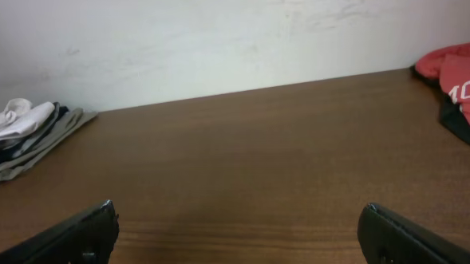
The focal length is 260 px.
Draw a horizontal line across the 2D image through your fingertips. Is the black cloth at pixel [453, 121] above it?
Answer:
yes
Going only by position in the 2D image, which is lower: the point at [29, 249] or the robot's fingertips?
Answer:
the point at [29, 249]
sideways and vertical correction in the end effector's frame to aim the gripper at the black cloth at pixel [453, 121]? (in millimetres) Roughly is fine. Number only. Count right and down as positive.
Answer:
(+307, +84)
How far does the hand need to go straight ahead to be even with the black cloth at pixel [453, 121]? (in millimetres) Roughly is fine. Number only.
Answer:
263
